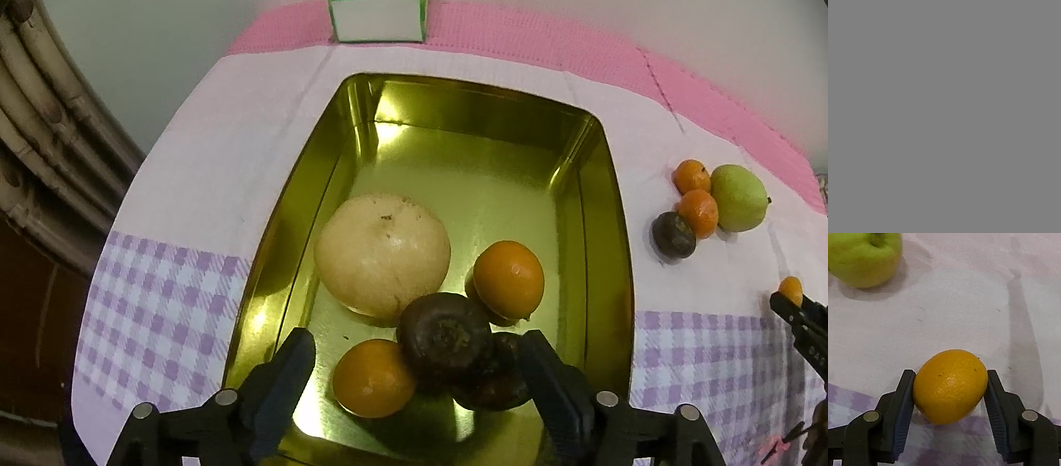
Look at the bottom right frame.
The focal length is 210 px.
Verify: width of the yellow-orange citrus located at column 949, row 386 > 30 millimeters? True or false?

True

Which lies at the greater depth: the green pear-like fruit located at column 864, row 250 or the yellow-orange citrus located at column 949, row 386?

green pear-like fruit

